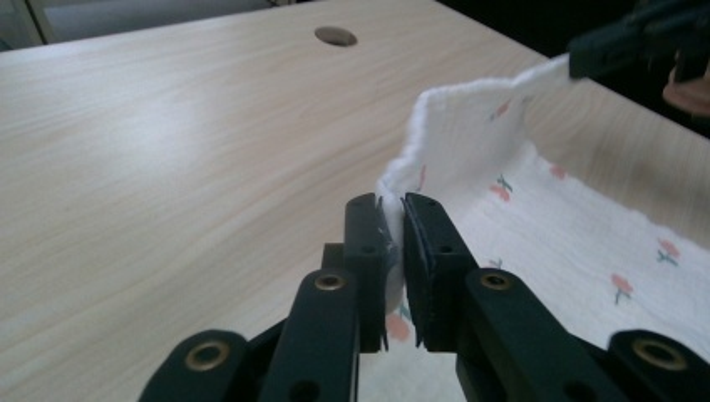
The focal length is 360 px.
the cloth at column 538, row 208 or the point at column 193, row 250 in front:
point at column 193, row 250
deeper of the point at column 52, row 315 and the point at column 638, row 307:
point at column 638, row 307
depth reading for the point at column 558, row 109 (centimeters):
40.0
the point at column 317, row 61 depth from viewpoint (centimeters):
36.3
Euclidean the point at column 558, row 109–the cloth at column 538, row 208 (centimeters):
18.3
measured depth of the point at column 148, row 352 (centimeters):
16.0
